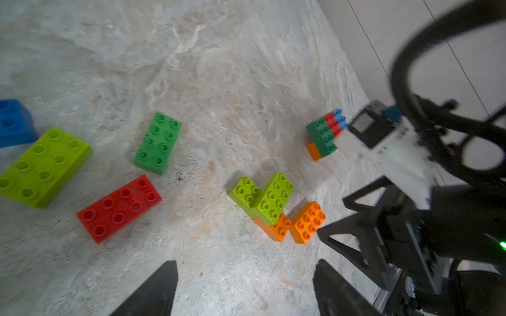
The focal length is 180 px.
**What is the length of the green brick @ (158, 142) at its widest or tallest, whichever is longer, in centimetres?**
6.4 centimetres.

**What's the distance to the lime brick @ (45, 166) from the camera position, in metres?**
0.151 metres.

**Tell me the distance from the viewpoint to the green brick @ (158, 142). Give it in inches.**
7.9 inches.

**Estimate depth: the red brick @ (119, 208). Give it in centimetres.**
16.7 centimetres.

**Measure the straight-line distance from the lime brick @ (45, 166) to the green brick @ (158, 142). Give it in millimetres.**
91 millimetres.

